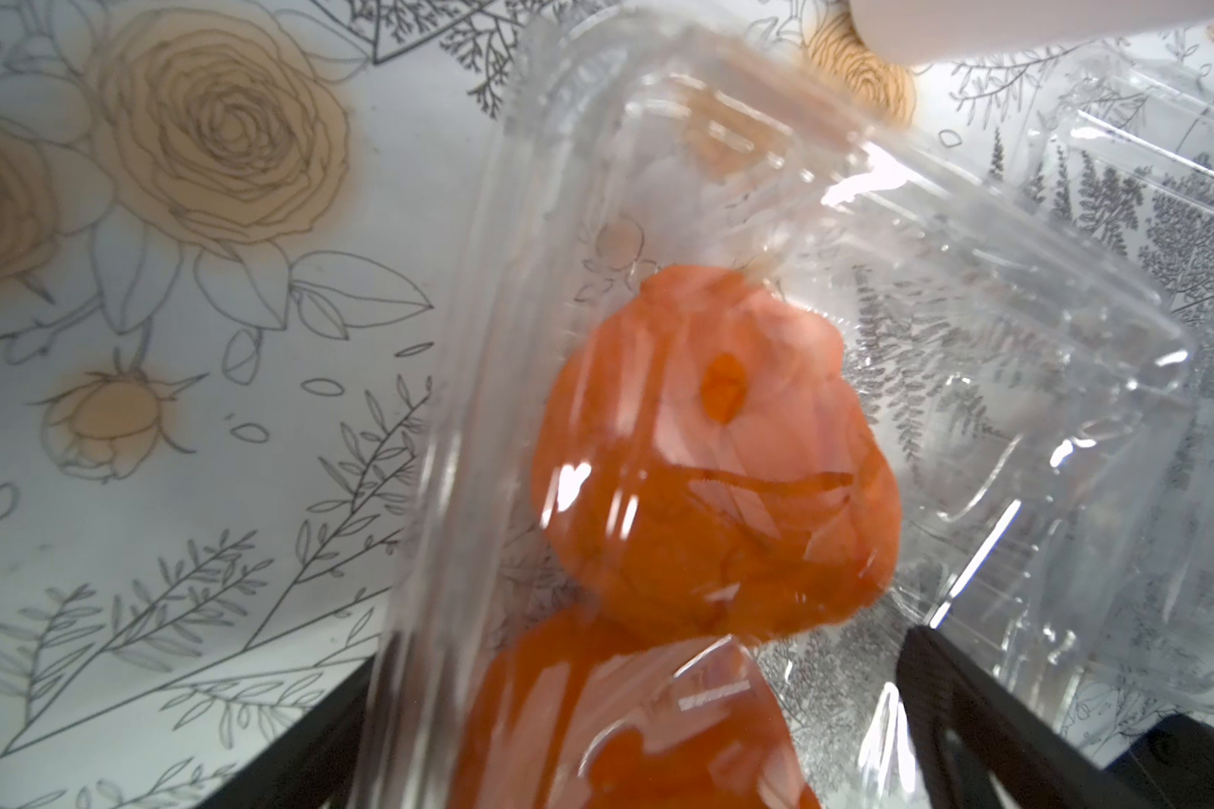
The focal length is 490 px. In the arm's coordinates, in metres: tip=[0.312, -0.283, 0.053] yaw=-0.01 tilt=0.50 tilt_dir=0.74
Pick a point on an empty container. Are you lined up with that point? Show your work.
Empty container: at (1192, 193)
Spot straight below the gripper: (607, 559)
Gap right in the picture ≈ 0.239 m
Gap up in the picture ≈ 0.103 m
Picture right, in the arm's axes = (cos(yaw), sin(yaw)) = (cos(-0.01), sin(-0.01)) = (1.000, -0.010)
Picture up, in the arm's axes = (-sin(yaw), cos(yaw)) = (0.010, 1.000)
Move = gap right × picture right + gap up × picture up = 0.239 × (1.000, -0.010) + 0.103 × (0.010, 1.000) = (0.240, 0.101) m
Target = tip + move = (0.312, -0.283) + (0.240, 0.101) = (0.552, -0.182) m
Distance to move = √(0.240² + 0.101²) = 0.260 m
Lined up (within 0.02 m)? 0.260 ≥ 0.02, so no
